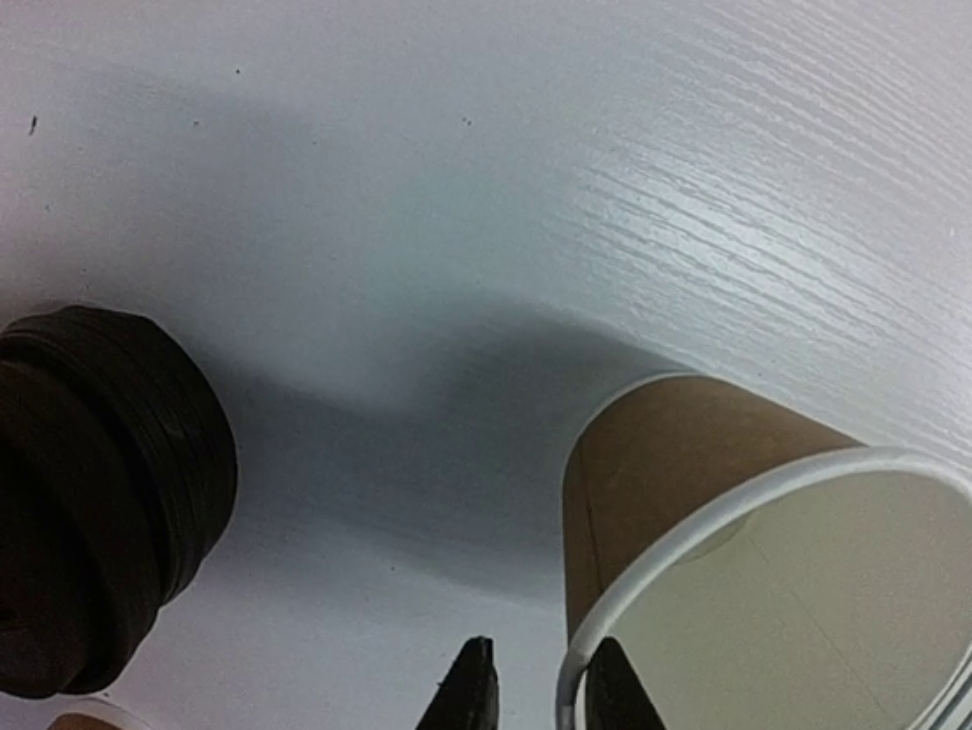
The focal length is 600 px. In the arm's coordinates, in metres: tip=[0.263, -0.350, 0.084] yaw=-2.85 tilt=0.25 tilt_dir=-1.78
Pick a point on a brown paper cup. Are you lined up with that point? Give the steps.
Brown paper cup: at (791, 577)
Where the gripper would land: (544, 665)
Error right in the picture ≈ 0.068 m
Error up in the picture ≈ -0.014 m (measured in the arm's xy plane; from this camera angle, the point appears above the landing spot)
Picture right, in the arm's axes = (cos(yaw), sin(yaw)) = (cos(-2.85), sin(-2.85)) = (-0.958, -0.287)
Picture up, in the arm's axes = (-sin(yaw), cos(yaw)) = (0.287, -0.958)
Move = error right * picture right + error up * picture up = 0.068 * (-0.958, -0.287) + (-0.014) * (0.287, -0.958) = (-0.069, -0.006) m
New position = tip + move = (0.263, -0.350) + (-0.069, -0.006) = (0.194, -0.356) m
Distance to move = sqrt((-0.069)^2 + (-0.006)^2) = 0.069 m
Lined up (within 0.02 m)? 0.069 >= 0.02, so no
